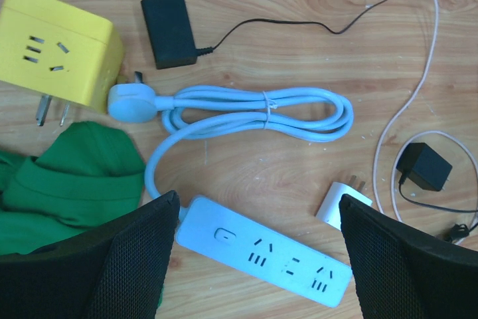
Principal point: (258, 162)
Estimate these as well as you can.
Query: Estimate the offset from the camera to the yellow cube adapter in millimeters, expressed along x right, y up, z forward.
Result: (-126, 67, 176)
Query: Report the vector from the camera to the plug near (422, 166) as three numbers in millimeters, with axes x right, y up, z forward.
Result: (175, -4, 304)
